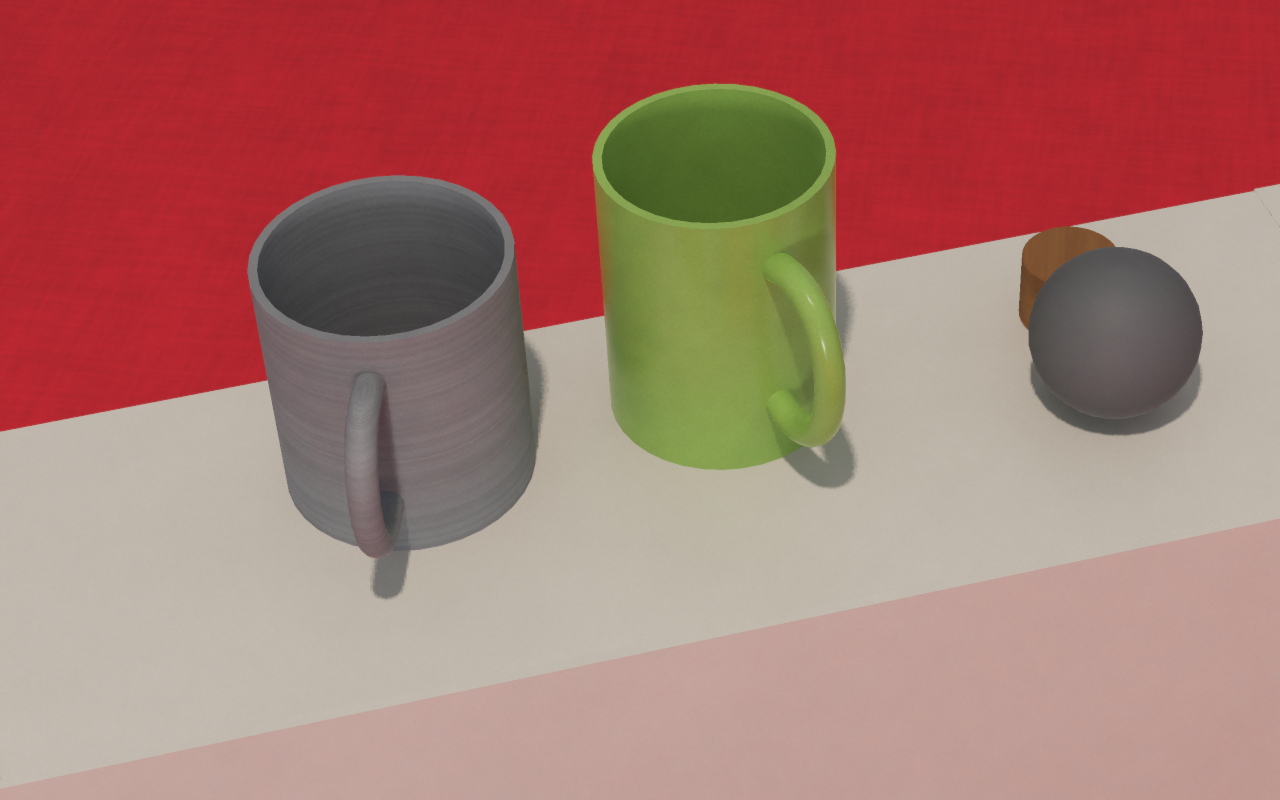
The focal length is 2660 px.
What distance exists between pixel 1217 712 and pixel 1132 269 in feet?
0.529

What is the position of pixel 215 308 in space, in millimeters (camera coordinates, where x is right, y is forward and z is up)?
(-257, 1610, 55)

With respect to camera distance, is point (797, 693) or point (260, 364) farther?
point (260, 364)

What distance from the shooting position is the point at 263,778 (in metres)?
0.816

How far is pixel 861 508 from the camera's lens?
862mm

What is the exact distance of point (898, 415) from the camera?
89.5 cm

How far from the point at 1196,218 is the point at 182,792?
419 mm

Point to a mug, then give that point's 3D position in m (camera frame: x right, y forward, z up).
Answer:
(722, 284), at (0.026, 0.827, 0.036)

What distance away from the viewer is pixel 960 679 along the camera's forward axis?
86.3 centimetres

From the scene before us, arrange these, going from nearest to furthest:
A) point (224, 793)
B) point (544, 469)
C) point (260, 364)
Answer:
point (224, 793) → point (544, 469) → point (260, 364)

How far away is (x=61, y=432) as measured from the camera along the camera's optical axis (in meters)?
0.909

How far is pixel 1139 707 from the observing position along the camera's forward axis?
895 millimetres

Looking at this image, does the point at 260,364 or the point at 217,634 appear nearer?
the point at 217,634

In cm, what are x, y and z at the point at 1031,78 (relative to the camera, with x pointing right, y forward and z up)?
(25.7, 174.7, 21.1)

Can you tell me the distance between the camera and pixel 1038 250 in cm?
91.5

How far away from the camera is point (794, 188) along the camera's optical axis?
0.880 metres

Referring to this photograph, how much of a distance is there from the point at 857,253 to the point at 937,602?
0.798 m

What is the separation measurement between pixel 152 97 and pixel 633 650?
3.451 feet
